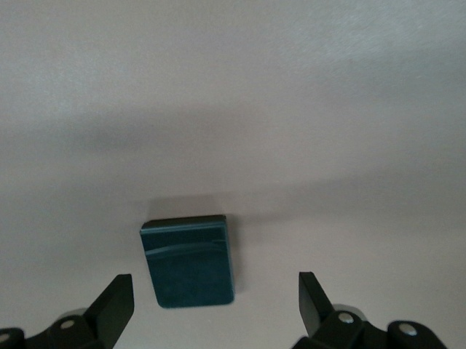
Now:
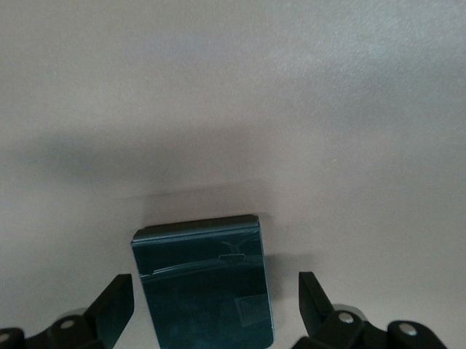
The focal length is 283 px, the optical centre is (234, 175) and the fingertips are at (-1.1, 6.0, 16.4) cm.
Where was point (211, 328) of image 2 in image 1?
[192, 289]
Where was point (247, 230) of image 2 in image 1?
[217, 226]
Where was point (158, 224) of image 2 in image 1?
[158, 219]
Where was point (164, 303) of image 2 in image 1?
[162, 272]
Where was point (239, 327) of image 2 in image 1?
[210, 290]
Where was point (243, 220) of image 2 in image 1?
[216, 219]
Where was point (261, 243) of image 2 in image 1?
[225, 234]
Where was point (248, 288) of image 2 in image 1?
[217, 264]
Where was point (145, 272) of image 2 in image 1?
[149, 251]
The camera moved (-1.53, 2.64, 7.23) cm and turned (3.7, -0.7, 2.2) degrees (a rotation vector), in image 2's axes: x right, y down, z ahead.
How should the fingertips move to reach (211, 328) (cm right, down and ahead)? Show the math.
In image 1: (192, 289)
Lens distortion: small
With the camera's turn undone = (192, 289) rotated by (-3.7, 0.7, -2.2) degrees = (199, 312)
Disparity in y = 312 - 328 = -16 px
Pixels from centre = 312 - 175 = 137 px
Depth = (focal length · move down - pixels from centre · move ahead) / disparity = (283 · 2.64 - 137 · 7.23) / (-16) = (747.12 - 990.51) / (-16) = -243.39 / (-16) = 15.2 cm
Right of the camera = (x - centre x) · depth / focal length = (211 - 234) · 15.2 / 283 = -1.2 cm
Down from the camera = (y - centre y) · depth / focal length = (328 - 175) · 15.2 / 283 = 8.2 cm
From the fingertips = (right, down, depth) - fingertips = (-1.2, 8.2, 15.2) - (-1.1, 6.0, 16.4) = (-0.1, 2.2, -1.2) cm
Would closing now pinch that exact spot? no
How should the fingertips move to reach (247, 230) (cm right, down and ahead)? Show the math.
In image 1: (217, 226)
Lens distortion: small
With the camera's turn undone = (217, 226) rotated by (-3.7, 0.7, -2.2) degrees = (223, 246)
Disparity in x = 223 - 247 = -24 px
Pixels from centre = 223 - 234 = -11 px
Depth = (focal length · move right - pixels from centre · move ahead) / disparity = (283 · (-1.53) - (-11) · 7.23) / (-24) = (-432.99 - (-79.53)) / (-24) = -353.46 / (-24) = 14.7 cm
Right of the camera = (x - centre x) · depth / focal length = (247 - 234) · 14.7 / 283 = 0.7 cm
Down from the camera = (y - centre y) · depth / focal length = (230 - 175) · 14.7 / 283 = 2.9 cm
From the fingertips = (right, down, depth) - fingertips = (0.7, 2.9, 14.7) - (-1.1, 6.0, 16.4) = (1.8, -3.1, -1.7) cm
Would closing now pinch that exact spot? no
